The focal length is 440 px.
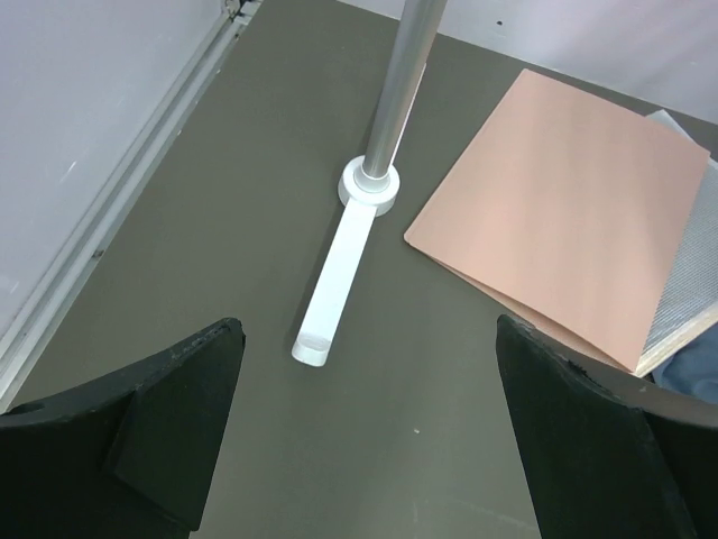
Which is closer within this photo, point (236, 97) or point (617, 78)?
point (236, 97)

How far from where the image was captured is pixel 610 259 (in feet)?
1.401

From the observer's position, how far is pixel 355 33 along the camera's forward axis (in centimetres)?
54.2

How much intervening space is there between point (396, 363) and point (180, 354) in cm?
29.5

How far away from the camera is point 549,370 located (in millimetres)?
104

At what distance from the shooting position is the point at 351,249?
402 millimetres

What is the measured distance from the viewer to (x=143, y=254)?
1.311 ft

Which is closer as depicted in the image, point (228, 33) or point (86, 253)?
point (86, 253)

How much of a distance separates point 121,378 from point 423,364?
319 millimetres

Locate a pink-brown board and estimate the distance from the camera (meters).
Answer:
(572, 215), 0.449 meters

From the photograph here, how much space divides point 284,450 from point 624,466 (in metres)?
0.316

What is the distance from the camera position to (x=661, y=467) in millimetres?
64

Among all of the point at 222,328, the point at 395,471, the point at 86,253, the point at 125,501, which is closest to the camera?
the point at 125,501

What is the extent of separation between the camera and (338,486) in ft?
1.125

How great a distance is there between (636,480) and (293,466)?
1.041ft

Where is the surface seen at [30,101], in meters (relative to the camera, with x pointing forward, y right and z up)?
(0.357, -0.275, 0.139)

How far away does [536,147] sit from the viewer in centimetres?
48.8

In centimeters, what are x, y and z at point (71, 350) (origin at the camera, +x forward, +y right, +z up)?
(36.1, -24.4, -6.7)
